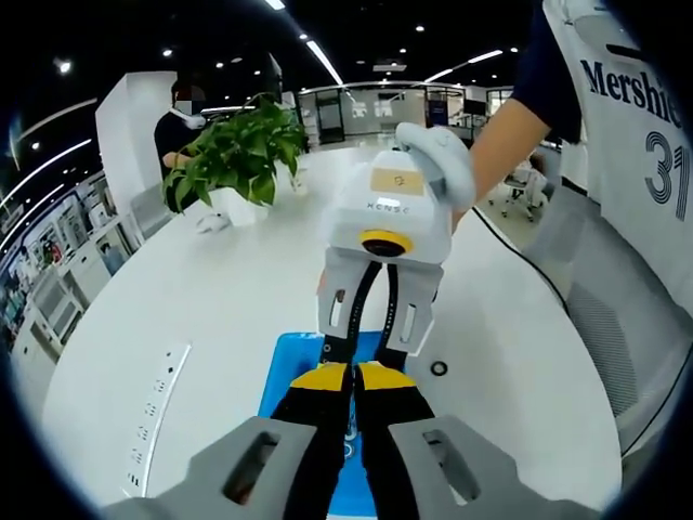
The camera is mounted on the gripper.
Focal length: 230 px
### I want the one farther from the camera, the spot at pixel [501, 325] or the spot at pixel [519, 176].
the spot at pixel [519, 176]

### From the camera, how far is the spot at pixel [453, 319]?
about 27.5cm

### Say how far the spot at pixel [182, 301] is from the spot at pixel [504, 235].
about 67.7cm

